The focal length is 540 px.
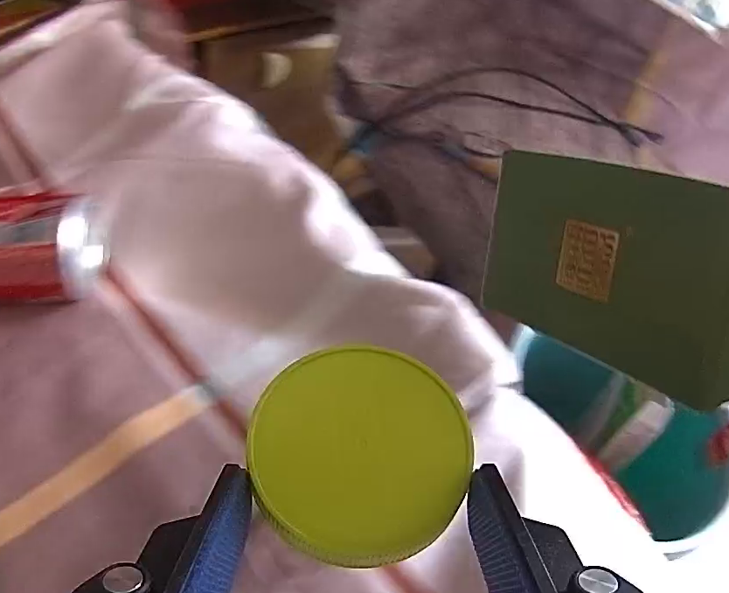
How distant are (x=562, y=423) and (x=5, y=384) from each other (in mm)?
518

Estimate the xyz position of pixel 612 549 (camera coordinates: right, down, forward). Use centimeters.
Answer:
(12.4, 12.2, 22.4)

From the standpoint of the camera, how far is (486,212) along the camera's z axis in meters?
0.481

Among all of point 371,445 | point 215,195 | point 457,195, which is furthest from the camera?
point 457,195

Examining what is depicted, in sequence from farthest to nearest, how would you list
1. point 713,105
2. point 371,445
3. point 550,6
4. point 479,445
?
point 550,6 → point 713,105 → point 479,445 → point 371,445

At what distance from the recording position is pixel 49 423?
0.730 feet

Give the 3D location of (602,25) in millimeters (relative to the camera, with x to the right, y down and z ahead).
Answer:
(301, -351, 578)

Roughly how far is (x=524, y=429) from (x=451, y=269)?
11.27 inches

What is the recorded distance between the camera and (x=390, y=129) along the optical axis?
0.530 m

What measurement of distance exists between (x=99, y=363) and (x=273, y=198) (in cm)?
13.1

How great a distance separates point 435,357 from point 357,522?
0.531 ft

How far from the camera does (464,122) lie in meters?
0.502

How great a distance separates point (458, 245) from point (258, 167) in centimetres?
24.7

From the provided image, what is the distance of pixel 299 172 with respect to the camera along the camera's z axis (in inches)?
12.30

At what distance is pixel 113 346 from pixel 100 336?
11mm

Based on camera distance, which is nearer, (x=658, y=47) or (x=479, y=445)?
(x=479, y=445)

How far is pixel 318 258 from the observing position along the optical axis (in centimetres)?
28.4

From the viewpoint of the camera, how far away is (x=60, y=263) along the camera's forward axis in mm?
239

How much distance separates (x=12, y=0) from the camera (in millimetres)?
557

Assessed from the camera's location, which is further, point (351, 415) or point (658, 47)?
point (658, 47)

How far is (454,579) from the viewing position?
0.205 metres

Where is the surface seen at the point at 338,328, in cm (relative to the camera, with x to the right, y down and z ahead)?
(-1.4, 1.7, 28.2)

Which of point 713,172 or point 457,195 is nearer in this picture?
point 457,195
